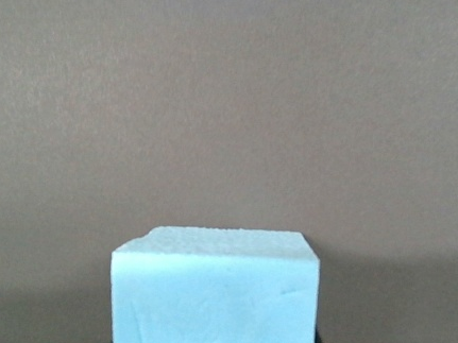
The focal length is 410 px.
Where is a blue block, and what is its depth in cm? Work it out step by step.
Position in the image: (214, 306)
Edges: (114, 338), (314, 338)
Apparent span = 314 - 114 = 200 px
Actual span ≈ 5.8 cm
Distance from the camera = focal length · actual span / apparent span = 410 · 5.8 / 200 = 11.9 cm
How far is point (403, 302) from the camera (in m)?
0.163
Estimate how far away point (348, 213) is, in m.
0.163
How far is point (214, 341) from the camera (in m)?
0.119
